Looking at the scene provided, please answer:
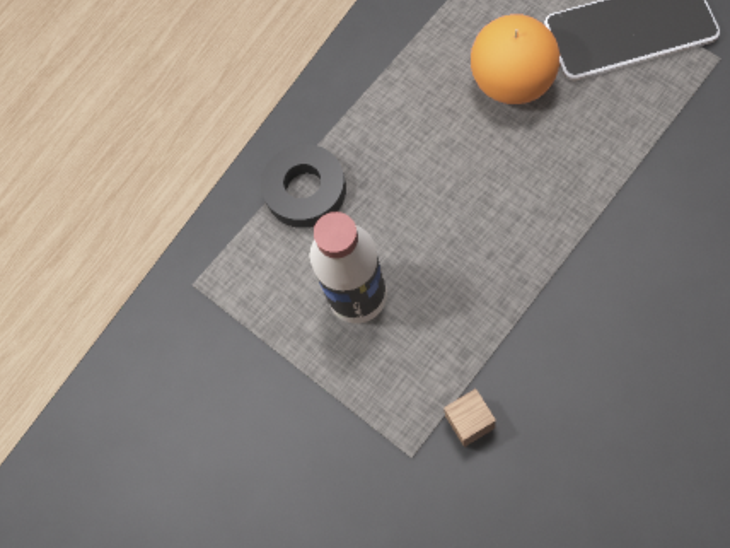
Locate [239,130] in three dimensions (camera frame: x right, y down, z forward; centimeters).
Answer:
(-20.8, -23.8, 169.8)

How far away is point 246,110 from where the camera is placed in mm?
1711

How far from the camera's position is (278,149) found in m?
0.897

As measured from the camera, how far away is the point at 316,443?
0.804 meters

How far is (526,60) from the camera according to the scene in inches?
32.43

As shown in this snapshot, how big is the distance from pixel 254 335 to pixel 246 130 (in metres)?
0.910

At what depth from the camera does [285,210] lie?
2.794ft

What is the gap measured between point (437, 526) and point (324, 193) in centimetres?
28.3

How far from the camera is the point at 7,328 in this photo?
162.1 cm

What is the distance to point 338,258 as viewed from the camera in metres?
0.723

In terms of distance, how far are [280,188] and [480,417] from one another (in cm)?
25.5

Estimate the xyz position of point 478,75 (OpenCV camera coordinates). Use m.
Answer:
(0.095, -0.167, 0.849)

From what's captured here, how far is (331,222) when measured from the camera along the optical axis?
0.715 m

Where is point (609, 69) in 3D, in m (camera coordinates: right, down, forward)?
(0.215, -0.180, 0.880)

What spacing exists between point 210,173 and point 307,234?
84.9 cm

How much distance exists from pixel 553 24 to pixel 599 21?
0.041 meters

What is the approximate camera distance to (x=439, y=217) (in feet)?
2.806
